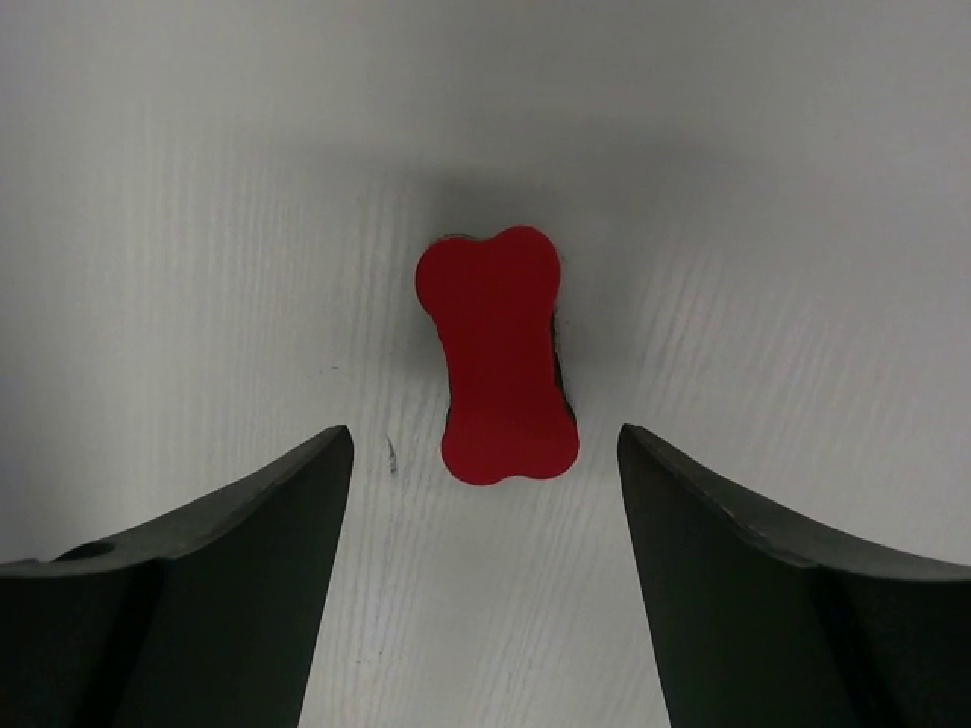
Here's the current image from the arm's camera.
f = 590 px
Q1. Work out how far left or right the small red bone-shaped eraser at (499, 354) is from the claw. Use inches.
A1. Relative to the jaws, the side-to-side position of the small red bone-shaped eraser at (499, 354) is 0.2 inches to the right.

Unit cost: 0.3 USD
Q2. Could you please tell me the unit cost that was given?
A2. The unit cost given is 0.3 USD.

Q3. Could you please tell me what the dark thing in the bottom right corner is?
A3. A gripper finger

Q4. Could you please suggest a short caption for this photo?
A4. Red bone-shaped object between gripper fingers

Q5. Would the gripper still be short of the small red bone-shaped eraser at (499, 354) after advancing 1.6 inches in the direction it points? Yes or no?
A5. No

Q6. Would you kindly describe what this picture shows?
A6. A red, bone-shaped object sits on a pale grey surface, with two dark gripper fingers reaching in from the lower left and lower right.

